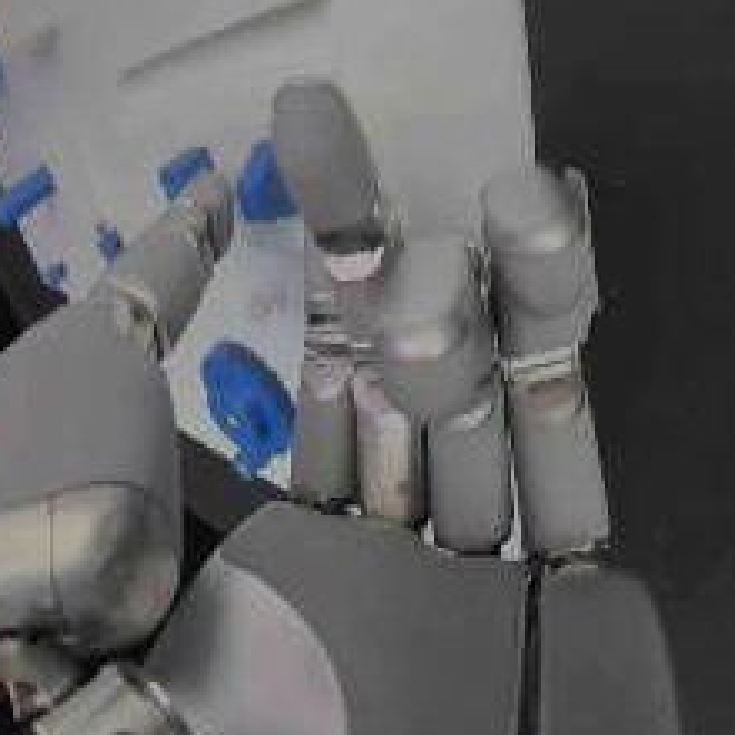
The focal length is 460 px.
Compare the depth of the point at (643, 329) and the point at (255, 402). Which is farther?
The point at (255, 402)
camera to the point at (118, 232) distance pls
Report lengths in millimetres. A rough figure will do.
About 217 mm
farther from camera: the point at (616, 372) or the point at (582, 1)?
The point at (616, 372)
